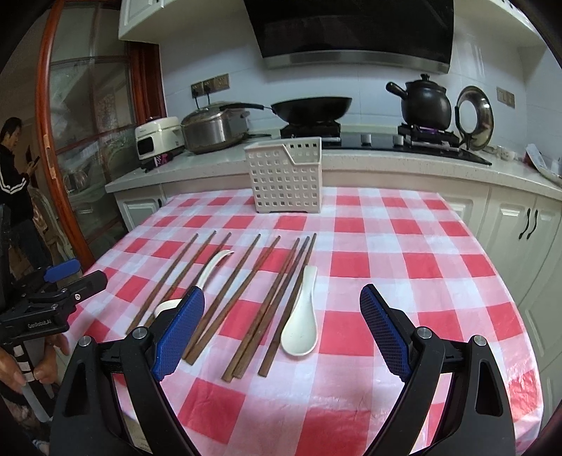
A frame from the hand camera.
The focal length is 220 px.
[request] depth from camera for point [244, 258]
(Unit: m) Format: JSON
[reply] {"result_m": 0.337}
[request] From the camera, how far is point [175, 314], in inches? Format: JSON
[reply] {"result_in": 3.4}
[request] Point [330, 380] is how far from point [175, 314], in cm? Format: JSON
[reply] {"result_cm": 15.6}
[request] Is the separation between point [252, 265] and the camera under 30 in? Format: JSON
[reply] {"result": true}
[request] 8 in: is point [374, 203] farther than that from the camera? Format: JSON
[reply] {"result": true}
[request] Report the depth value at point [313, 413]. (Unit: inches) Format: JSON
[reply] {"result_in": 5.3}
